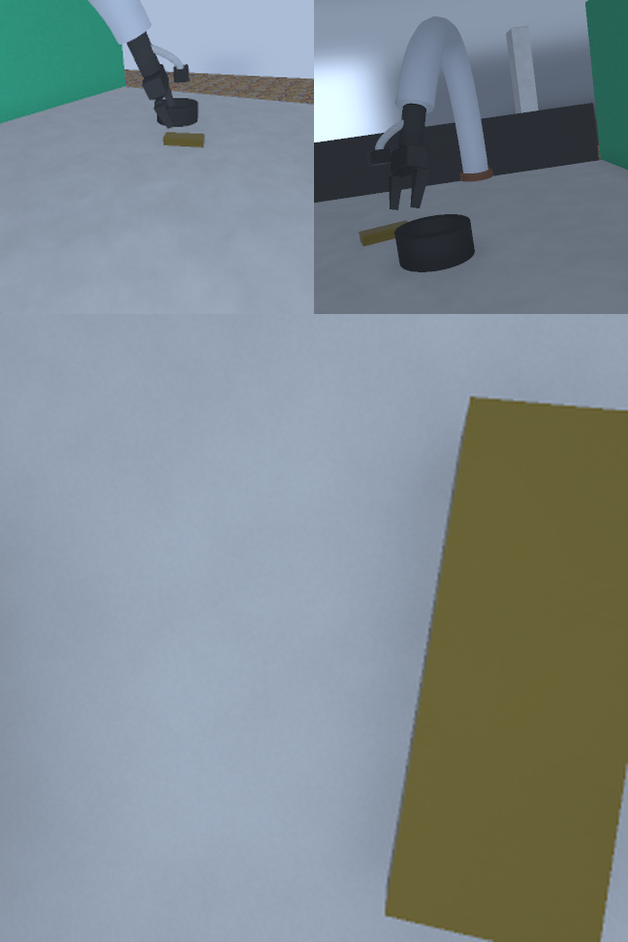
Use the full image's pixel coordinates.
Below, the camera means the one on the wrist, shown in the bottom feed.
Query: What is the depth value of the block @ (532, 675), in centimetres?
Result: Close to 10.9cm.
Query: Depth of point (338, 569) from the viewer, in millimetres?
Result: Estimated at 134mm.
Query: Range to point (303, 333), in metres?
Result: Its depth is about 0.140m.
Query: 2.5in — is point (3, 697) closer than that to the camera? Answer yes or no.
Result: No
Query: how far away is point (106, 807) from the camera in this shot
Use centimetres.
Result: 13.5cm.
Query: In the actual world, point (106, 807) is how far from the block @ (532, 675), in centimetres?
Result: The distance is about 8.7cm.
